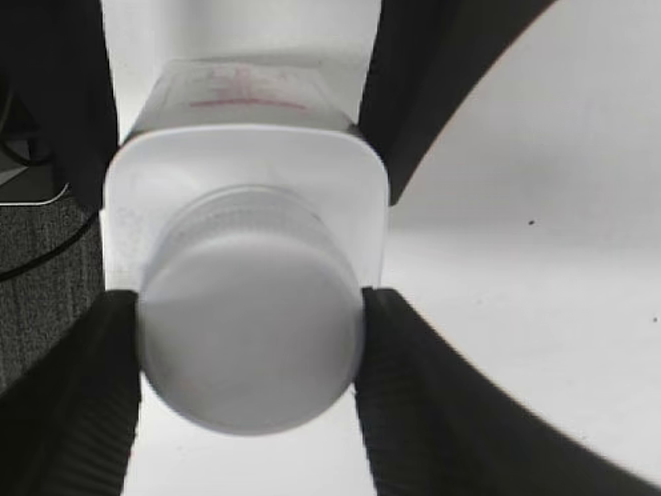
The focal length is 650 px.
Input: Any idea how far the bottle near (248,160) is from the cap near (251,342), in metres?
Output: Roughly 0.035m.
Input: Any idea how wide the cap is, in metres?
Output: Roughly 0.038m.
Input: What's the range from the camera to the cap, in metres?
Output: Roughly 0.111m.
